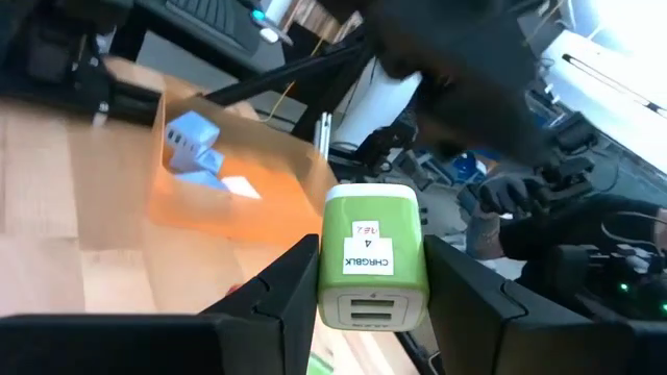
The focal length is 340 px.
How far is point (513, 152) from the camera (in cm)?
14.7
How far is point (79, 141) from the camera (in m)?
0.361
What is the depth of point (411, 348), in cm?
43.5
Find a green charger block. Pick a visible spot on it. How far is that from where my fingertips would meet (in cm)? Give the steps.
Where the fingertips would meet: at (368, 250), depth ~ 11.0 cm
Green charger block: at (373, 280), depth ~ 9.1 cm
Ahead = object depth - fingertip depth = 9.1 - 11.0 = -1.9 cm
Right of the fingertips ~ 0.0 cm
Down from the fingertips ~ 0.5 cm
Distance = sqrt(ahead**2 + right**2 + down**2) = sqrt((-1.9)**2 + 0.0**2 + 0.5**2) = 2.0 cm
